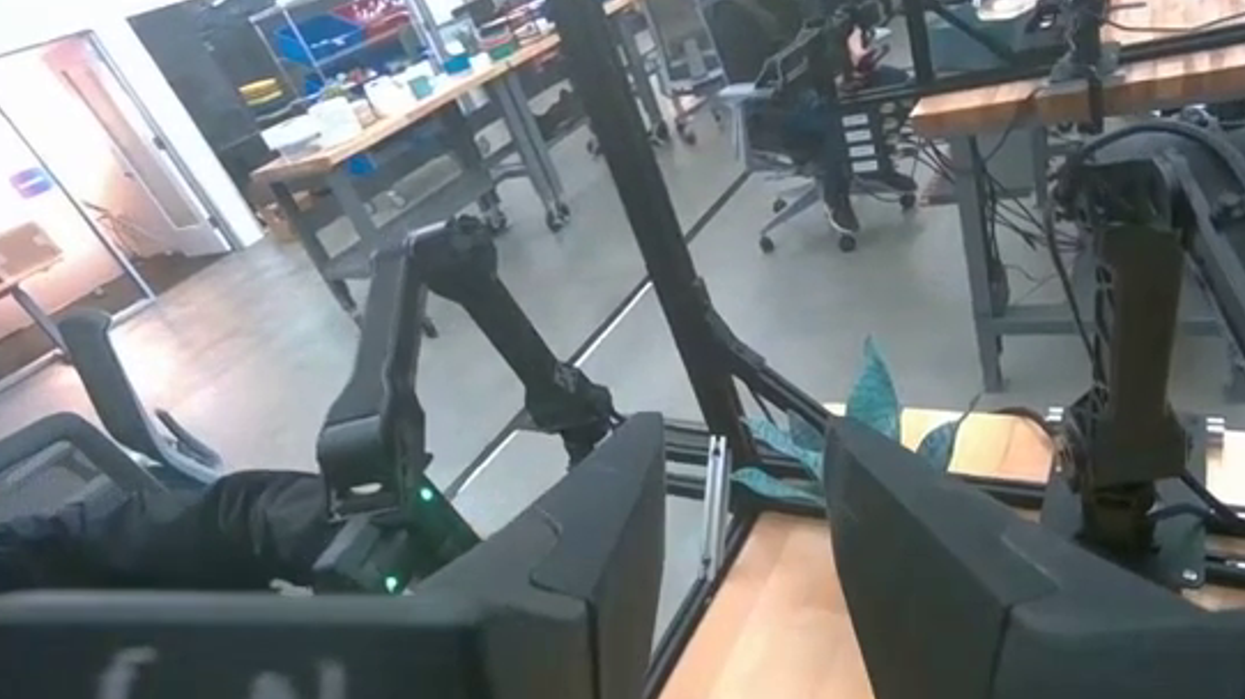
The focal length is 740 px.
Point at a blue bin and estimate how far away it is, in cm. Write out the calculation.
Position in the image: (334, 35)
Edges: (280, 50), (359, 27)
Apparent size = sqrt((359 - 280)^2 + (50 - 27)^2) = 82 px
Physical size: about 54.1 cm
Depth = focal length * physical size / apparent size = 740 * 54.1 / 82 = 488.2 cm
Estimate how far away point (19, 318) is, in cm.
516.0
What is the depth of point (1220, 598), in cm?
59.6
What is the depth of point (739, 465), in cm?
82.9
